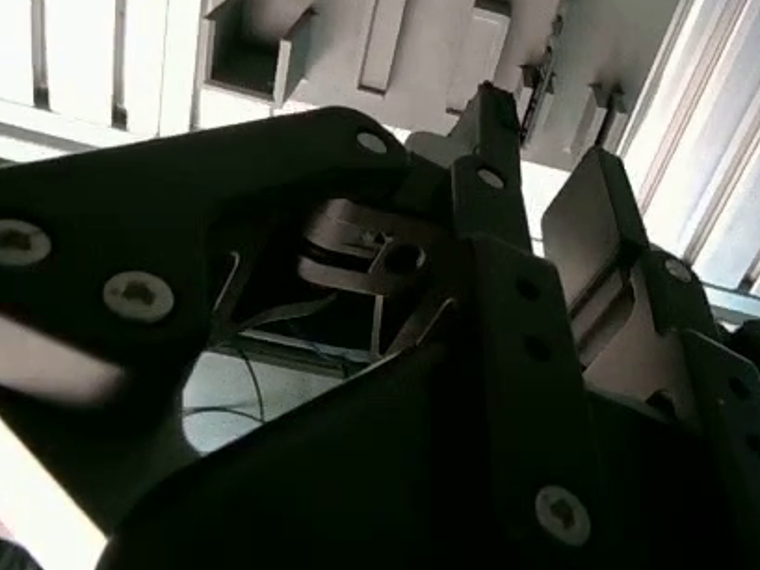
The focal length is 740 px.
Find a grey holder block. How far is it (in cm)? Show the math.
Location: (240, 65)
Edge pixels: (203, 34), (305, 61)
Apparent size = sqrt((305 - 203)^2 + (61 - 34)^2) = 106 px
Actual size ≈ 4.5 cm
Depth = focal length * actual size / apparent size = 740 * 4.5 / 106 = 31.4 cm
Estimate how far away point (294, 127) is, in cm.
10.5
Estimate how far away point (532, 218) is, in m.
0.405
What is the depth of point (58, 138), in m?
0.392
